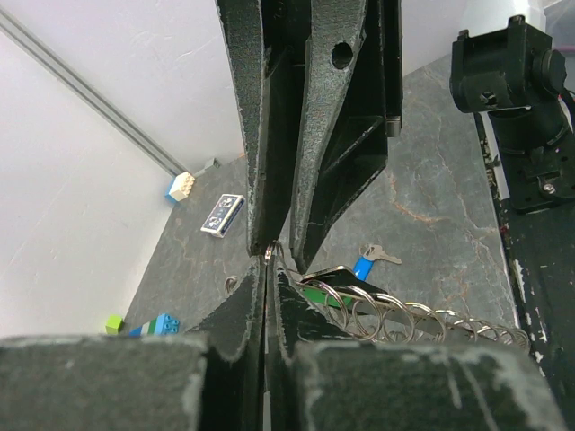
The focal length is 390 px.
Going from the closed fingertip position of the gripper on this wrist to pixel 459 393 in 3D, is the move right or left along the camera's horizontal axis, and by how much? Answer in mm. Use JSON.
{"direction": "right", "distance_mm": 22}

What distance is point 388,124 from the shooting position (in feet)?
0.61

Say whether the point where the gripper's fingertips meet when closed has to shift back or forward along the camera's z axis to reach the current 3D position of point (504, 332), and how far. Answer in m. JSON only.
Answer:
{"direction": "forward", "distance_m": 0.198}

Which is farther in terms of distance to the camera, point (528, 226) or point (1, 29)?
point (1, 29)

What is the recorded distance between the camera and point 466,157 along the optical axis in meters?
0.50

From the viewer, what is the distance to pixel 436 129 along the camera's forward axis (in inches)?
22.08

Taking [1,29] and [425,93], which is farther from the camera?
[1,29]

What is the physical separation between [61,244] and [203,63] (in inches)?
18.35

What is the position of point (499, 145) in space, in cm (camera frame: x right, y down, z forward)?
(24.3, -8.0, 45.5)

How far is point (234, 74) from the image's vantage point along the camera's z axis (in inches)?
6.16

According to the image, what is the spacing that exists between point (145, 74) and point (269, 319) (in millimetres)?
869

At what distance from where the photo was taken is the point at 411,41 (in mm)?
670

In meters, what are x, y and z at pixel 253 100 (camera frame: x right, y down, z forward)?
(-0.014, -0.046, 0.154)

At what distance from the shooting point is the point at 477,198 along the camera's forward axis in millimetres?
450

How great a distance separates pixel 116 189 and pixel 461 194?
737 mm

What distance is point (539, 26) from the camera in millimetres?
360

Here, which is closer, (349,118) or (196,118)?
(349,118)

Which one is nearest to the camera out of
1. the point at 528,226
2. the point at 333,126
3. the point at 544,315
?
the point at 333,126

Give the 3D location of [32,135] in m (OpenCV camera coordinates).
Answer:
(-0.520, -0.164, 0.765)

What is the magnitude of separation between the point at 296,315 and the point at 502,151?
445mm

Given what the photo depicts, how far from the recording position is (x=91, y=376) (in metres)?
0.03

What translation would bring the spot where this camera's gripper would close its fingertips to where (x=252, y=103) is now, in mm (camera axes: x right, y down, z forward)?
(-6, -64, 5)

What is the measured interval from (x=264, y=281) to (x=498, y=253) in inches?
14.00

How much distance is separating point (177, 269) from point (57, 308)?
0.23m

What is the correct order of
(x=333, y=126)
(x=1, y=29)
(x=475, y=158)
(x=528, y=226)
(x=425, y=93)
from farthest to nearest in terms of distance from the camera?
(x=1, y=29) → (x=425, y=93) → (x=475, y=158) → (x=528, y=226) → (x=333, y=126)

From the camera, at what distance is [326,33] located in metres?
0.14

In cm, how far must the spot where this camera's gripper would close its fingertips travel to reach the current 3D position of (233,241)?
56.5
